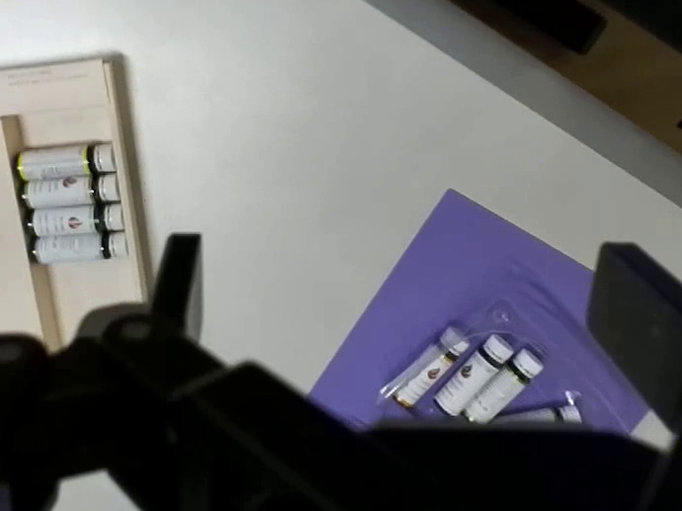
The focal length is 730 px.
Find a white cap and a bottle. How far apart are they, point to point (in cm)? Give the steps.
White cap: at (526, 360), depth ≈ 59.8 cm
Bottle: at (87, 160), depth ≈ 57.8 cm
Difference in the image plane ≈ 39.2 cm
Depth difference = 59.8 - 57.8 = 2.0 cm
Straight-line distance = sqrt(difference in the image plane^2 + depth difference^2) = sqrt(39.2^2 + 2.0^2) = 39.3 cm
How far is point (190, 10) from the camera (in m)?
0.558
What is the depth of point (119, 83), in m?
0.575
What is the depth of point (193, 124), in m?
0.584
